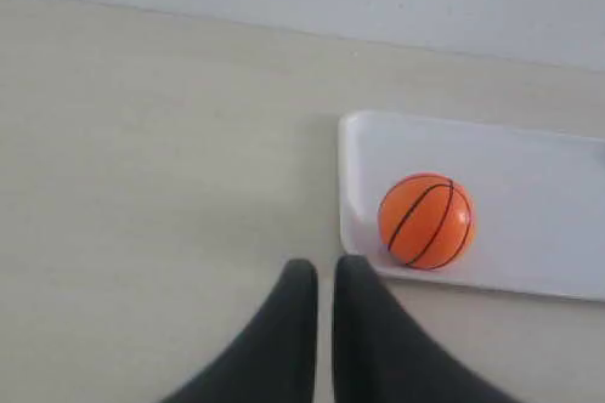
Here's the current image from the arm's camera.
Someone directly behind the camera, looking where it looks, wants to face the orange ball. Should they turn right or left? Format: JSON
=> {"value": "right"}
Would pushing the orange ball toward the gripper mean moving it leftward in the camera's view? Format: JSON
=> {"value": "yes"}
